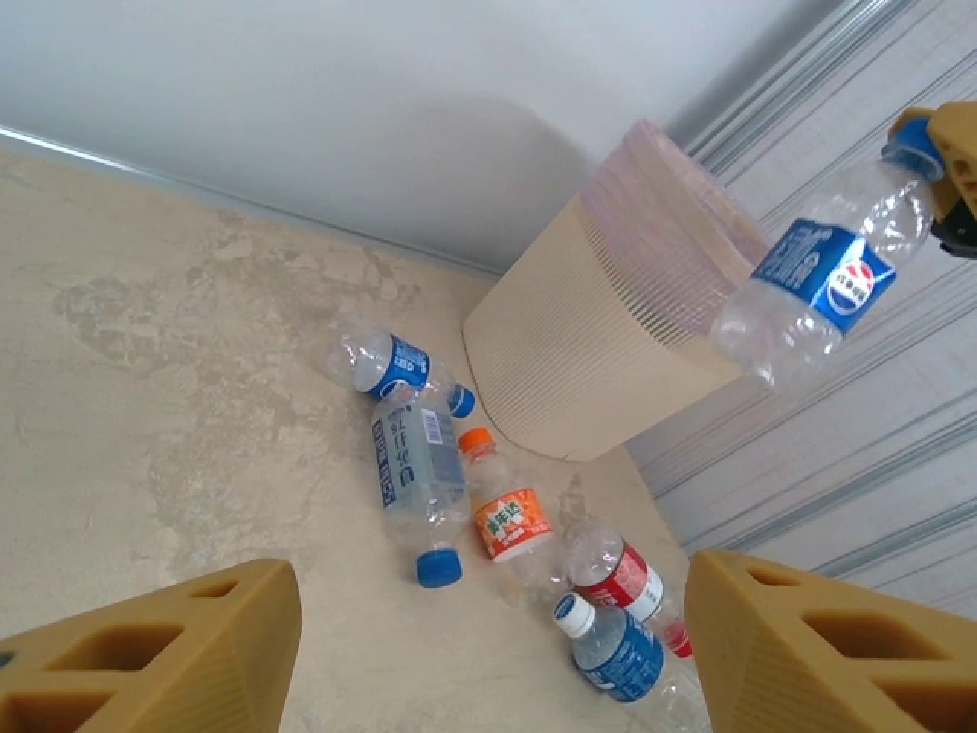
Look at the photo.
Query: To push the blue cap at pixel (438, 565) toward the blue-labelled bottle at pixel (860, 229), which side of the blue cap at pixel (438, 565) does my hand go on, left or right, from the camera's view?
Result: Left.
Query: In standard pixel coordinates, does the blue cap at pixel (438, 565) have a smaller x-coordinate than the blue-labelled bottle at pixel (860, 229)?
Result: Yes.
